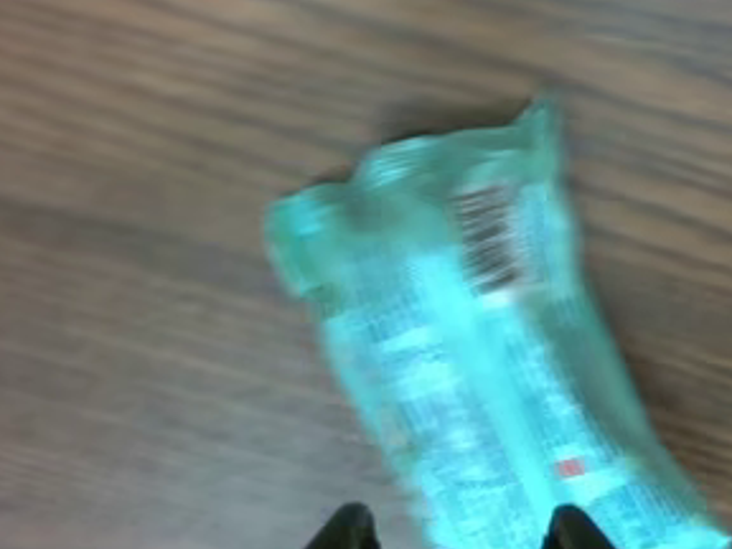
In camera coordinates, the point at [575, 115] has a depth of 19.5 centimeters.
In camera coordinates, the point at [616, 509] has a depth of 18.2 centimeters.
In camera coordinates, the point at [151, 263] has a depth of 22.3 centimeters.
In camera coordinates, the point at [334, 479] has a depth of 23.3 centimeters.
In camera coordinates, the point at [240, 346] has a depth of 22.6 centimeters.
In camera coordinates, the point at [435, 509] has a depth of 19.3 centimeters.
